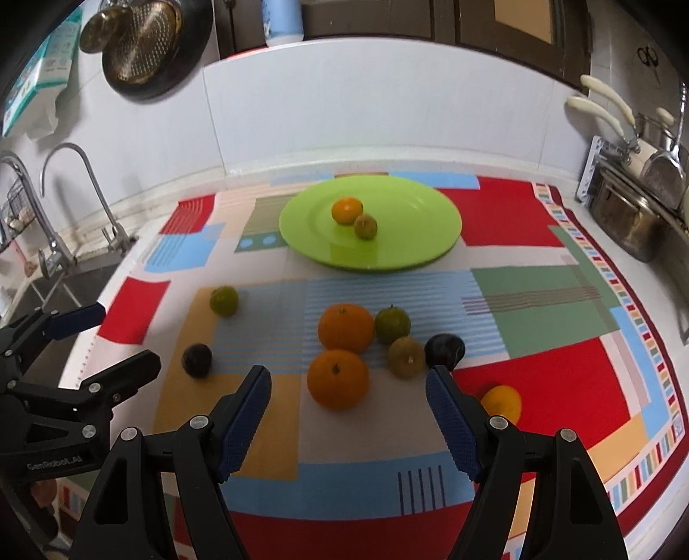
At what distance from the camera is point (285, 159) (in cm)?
37.7

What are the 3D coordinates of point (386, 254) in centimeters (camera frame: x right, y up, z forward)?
(3.8, 4.1, 25.7)

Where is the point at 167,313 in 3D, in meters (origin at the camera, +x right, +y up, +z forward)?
(-0.193, -0.019, 0.234)

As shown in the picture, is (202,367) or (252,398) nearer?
(252,398)

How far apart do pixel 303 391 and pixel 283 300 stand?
0.298 ft

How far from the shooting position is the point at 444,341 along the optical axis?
0.172 metres

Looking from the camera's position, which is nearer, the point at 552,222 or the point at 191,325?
the point at 191,325

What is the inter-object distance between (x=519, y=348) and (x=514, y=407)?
0.073 metres

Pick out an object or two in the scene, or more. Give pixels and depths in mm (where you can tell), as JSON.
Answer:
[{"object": "green fruit", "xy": [224, 301], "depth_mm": 216}, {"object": "yellow-orange fruit", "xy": [501, 404], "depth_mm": 135}, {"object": "soap bottle", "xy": [282, 21]}, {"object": "dark plum", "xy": [196, 359], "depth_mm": 175}, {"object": "lime green plate", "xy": [413, 250], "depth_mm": 258}]

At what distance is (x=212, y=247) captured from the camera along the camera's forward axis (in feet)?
1.008

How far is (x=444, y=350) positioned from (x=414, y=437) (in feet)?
0.202

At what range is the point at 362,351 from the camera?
18.3 cm

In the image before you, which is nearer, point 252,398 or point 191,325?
point 252,398

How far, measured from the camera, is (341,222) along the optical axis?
0.301 meters

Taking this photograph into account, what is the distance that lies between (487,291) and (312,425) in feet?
0.643

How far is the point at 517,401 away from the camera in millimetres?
134

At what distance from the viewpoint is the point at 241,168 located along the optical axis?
1.248ft

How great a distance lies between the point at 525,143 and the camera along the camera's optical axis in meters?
0.341
